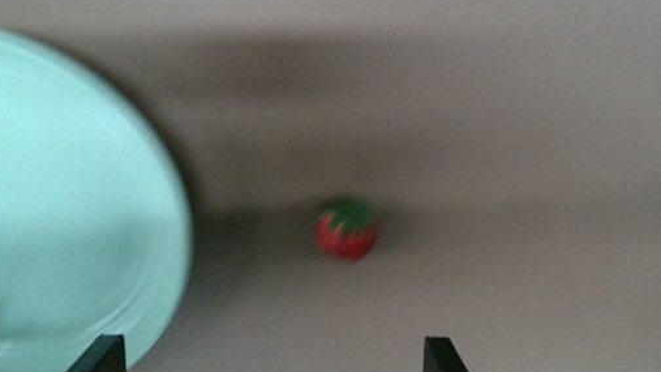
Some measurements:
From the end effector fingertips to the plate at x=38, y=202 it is 6.2 inches.
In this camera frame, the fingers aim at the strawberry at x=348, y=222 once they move up.
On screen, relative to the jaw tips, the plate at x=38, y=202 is higher.
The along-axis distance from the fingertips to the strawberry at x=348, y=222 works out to 3.9 inches.
